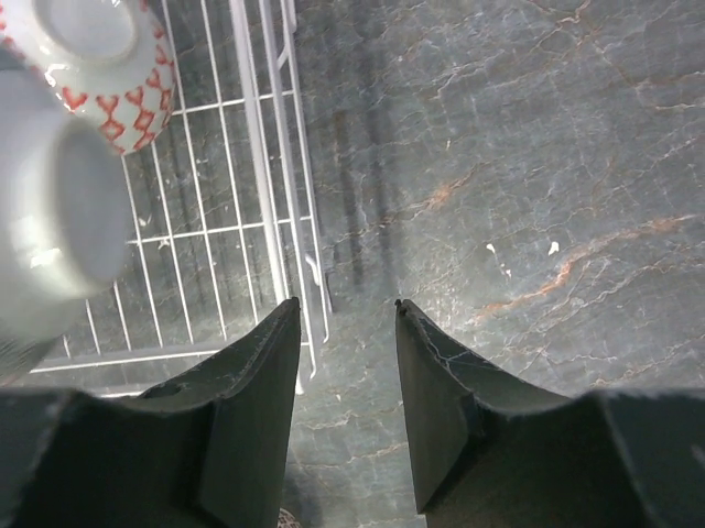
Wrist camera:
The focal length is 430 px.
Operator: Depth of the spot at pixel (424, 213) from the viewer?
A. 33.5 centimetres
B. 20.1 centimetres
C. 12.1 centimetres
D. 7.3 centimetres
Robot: A. 33.5 centimetres
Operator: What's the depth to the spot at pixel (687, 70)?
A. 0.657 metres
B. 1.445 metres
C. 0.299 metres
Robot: C. 0.299 metres
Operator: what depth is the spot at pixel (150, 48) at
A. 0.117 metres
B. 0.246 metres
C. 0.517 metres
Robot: B. 0.246 metres
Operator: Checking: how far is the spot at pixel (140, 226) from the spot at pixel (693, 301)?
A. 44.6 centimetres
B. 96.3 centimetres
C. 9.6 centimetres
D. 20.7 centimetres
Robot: A. 44.6 centimetres
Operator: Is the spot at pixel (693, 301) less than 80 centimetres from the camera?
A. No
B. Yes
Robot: B. Yes
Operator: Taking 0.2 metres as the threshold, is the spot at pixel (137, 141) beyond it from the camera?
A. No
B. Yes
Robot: B. Yes
